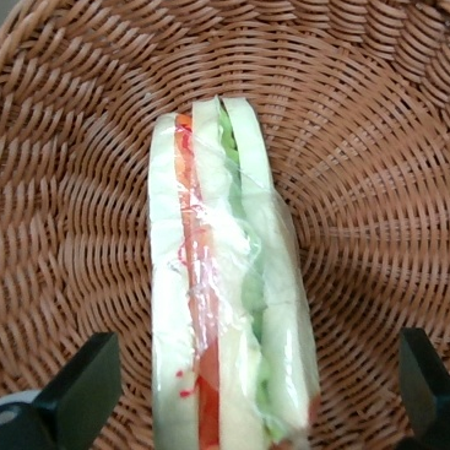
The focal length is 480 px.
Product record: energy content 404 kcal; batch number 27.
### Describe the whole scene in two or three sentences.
A layered sandwich with pale bread and red and green fillings, in clear wrapping, lies in a brown woven basket. Two dark gripper fingers reach in from the lower left and lower right, one on each side of it. Part of a white object shows at the lower left edge.

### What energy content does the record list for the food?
404 kcal

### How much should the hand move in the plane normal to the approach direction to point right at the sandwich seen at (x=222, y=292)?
Needs 1.0 centimeters left and 1.2 centimeters up to point at the sandwich seen at (x=222, y=292).

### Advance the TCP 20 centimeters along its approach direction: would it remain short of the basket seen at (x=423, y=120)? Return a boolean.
False

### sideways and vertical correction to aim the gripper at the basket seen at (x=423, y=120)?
Move the gripper 7.7 centimeters right and 6.0 centimeters up.

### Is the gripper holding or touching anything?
No, its fingers are open and there is a gap on each side between them and the item in the middle.

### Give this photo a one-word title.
Lunch

